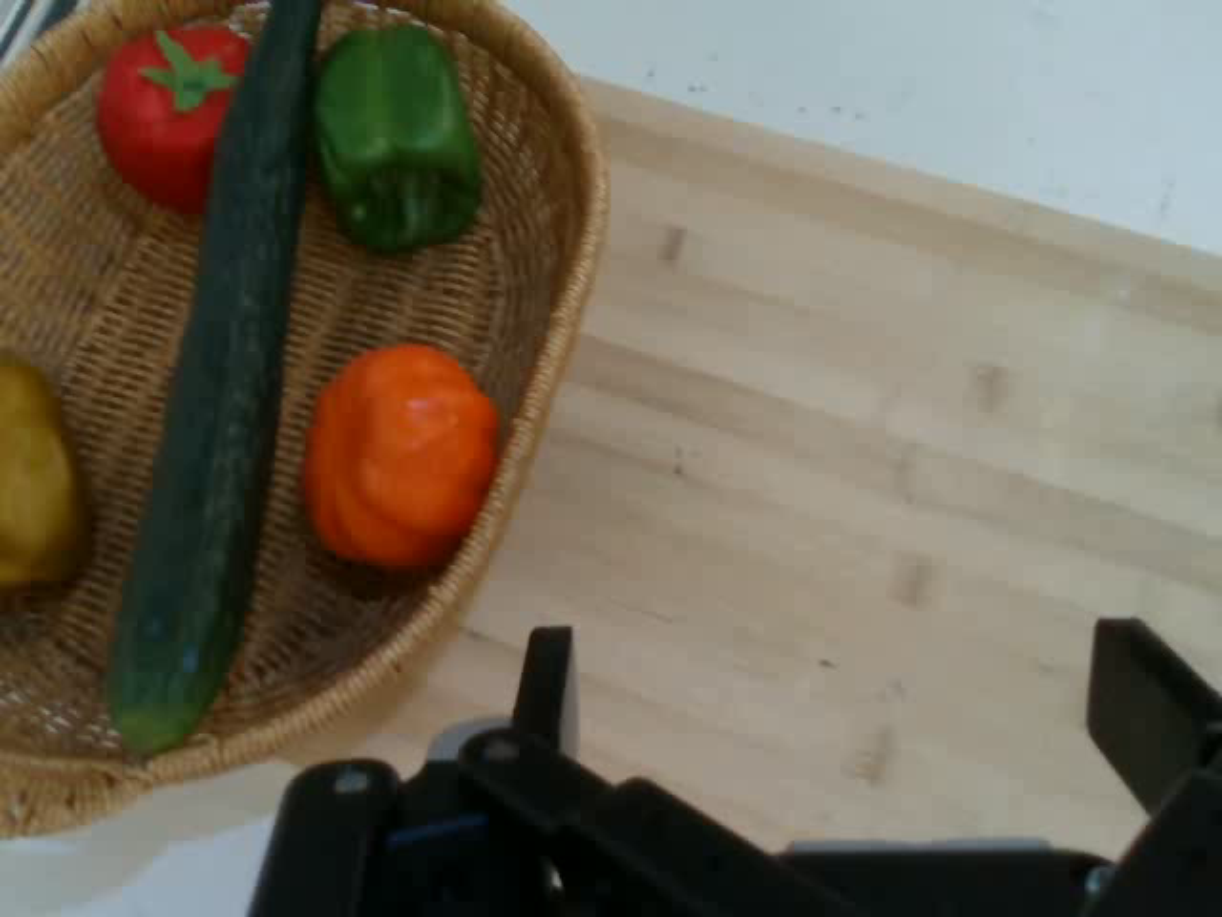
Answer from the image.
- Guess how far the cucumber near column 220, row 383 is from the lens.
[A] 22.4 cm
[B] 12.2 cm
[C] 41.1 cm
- [C]
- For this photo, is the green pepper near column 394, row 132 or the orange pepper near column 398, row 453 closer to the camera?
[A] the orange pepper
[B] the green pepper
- [A]
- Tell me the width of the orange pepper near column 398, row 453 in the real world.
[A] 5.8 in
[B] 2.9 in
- [B]
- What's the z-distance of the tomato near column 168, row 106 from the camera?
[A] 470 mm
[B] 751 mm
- [A]
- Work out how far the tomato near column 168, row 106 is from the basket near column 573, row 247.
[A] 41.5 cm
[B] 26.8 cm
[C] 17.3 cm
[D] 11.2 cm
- [C]
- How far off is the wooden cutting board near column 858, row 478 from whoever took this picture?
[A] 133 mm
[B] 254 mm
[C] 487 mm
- [C]
